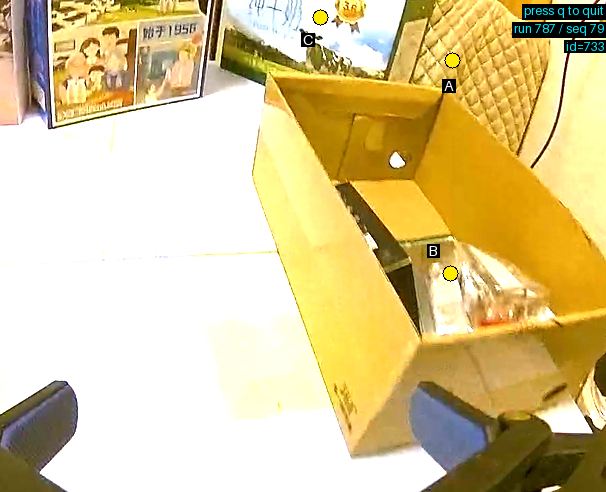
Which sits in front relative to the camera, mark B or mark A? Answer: mark B
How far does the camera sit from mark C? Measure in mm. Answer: 634 mm
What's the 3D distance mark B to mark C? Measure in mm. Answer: 416 mm
